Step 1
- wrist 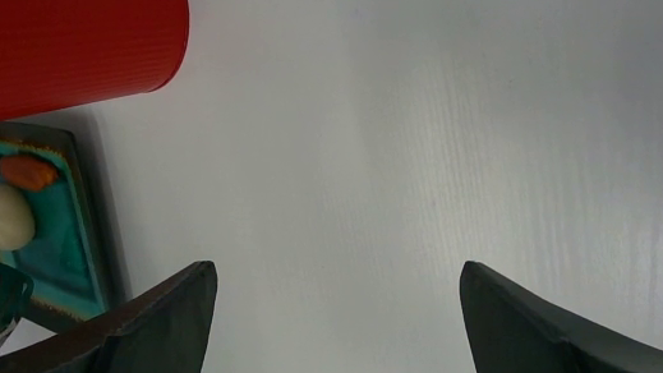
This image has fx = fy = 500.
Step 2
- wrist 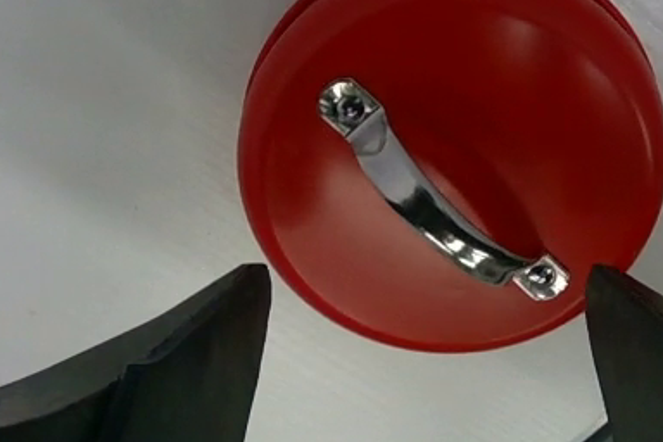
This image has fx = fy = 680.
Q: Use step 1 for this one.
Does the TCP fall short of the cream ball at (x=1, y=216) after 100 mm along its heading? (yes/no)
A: yes
